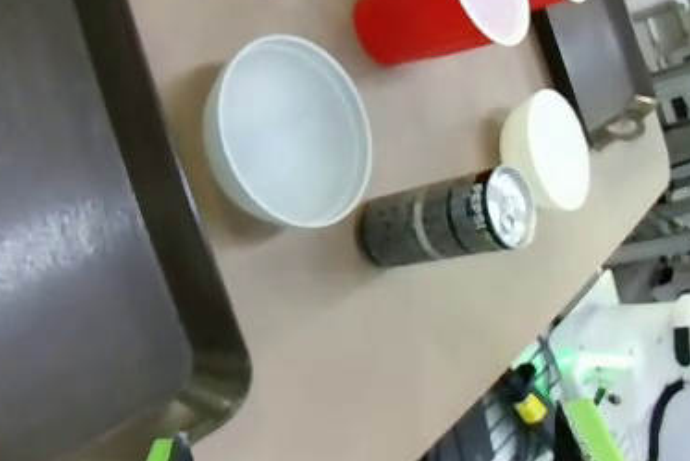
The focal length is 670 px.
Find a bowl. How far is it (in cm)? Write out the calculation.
Location: (287, 130)
Endpoints: (287, 36), (287, 224)
Size in the image = 224 - 36 = 188 px
Physical size ~ 11.8 cm
Depth = focal length * physical size / size in the image = 670 * 11.8 / 188 = 42.1 cm
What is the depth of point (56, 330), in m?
0.315
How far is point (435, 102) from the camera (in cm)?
57.9
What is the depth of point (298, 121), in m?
0.428
